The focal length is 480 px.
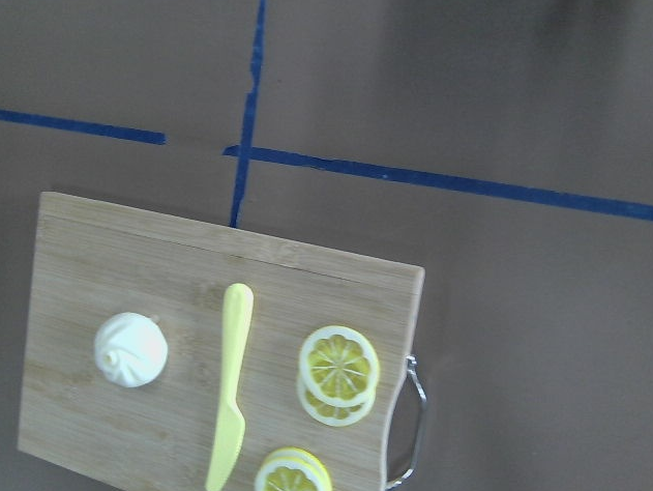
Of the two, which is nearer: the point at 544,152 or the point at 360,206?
the point at 544,152

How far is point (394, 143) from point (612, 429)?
0.806ft

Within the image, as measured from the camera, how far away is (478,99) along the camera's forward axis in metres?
0.33

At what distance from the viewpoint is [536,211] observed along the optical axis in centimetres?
32.4

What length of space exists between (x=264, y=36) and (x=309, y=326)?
8.79 inches

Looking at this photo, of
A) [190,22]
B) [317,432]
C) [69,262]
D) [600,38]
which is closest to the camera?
[600,38]

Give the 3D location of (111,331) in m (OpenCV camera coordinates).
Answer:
(-0.166, 0.067, 0.370)

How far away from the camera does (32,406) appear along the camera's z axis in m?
0.43

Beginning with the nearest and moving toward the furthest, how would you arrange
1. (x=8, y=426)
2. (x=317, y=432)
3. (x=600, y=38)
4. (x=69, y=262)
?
(x=600, y=38) < (x=317, y=432) < (x=69, y=262) < (x=8, y=426)

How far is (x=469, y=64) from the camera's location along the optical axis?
0.33 meters

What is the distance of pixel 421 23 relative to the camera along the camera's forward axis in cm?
33.5

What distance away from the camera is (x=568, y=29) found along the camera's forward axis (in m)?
0.31

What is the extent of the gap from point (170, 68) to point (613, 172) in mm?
338

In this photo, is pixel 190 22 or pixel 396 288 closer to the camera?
pixel 396 288

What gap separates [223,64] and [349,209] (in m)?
0.15

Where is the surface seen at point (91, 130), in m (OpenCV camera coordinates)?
(-0.204, -0.100, 0.416)

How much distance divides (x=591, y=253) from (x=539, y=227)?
37 millimetres

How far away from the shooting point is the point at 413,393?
351mm

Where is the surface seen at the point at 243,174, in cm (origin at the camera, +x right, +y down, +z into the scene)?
(-6.6, -5.6, 38.0)

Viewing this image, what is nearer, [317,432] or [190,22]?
[317,432]

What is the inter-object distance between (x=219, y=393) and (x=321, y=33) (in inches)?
11.29

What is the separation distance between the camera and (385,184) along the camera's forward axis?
35.0cm

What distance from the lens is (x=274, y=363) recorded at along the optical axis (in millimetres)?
364
